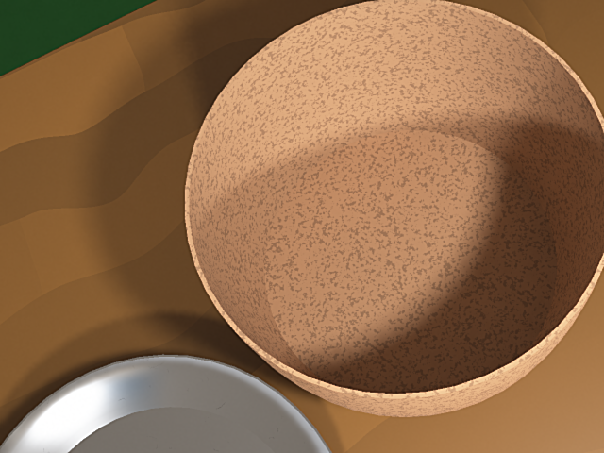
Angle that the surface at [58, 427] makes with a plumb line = 56°
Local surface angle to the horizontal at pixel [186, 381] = 35°
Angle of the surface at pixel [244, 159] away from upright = 5°
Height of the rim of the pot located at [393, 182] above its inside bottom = 4 in
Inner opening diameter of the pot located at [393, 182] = 7 in
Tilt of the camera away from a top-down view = 22°
